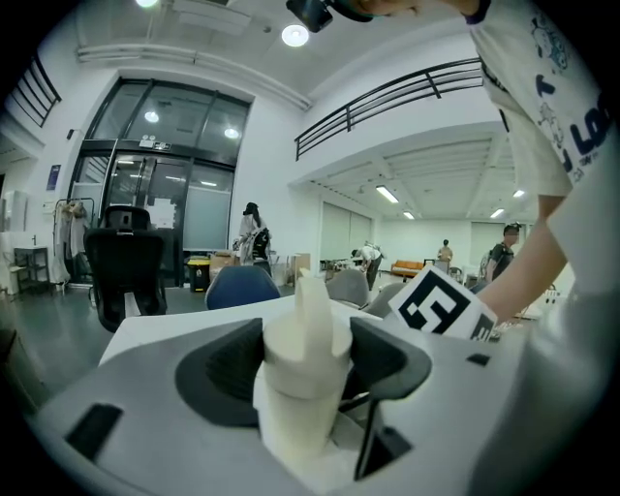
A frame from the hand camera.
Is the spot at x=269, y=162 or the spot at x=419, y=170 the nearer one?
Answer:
spot at x=419, y=170
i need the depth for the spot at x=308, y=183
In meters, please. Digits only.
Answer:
3.63
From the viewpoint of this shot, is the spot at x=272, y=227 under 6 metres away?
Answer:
Yes.
